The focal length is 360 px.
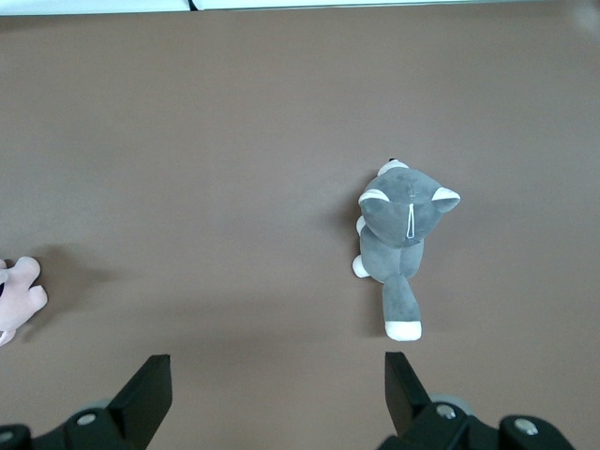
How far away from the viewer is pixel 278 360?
638mm

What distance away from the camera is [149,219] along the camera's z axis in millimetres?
639

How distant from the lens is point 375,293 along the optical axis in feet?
2.105

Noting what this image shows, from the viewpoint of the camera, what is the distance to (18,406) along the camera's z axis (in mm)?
630

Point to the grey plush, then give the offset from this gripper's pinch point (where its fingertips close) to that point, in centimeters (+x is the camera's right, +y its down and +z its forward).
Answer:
(401,239), offset (15.2, -4.1, 35.0)

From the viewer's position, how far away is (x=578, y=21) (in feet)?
2.150

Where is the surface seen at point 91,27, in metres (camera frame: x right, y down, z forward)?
(-0.379, -0.358, 0.646)

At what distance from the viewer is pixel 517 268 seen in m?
0.645

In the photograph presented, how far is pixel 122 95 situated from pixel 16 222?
0.963ft

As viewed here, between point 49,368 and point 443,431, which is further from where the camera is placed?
point 49,368

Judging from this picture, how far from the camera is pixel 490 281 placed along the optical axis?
0.644 meters

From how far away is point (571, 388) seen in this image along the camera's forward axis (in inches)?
25.29

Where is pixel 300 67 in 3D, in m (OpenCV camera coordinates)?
(-0.003, -0.286, 0.648)

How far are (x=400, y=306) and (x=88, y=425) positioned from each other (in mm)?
480

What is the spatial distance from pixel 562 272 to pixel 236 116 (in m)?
0.648

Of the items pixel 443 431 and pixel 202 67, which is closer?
pixel 443 431

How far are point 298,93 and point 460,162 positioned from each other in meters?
0.316

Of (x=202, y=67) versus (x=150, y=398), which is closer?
(x=150, y=398)
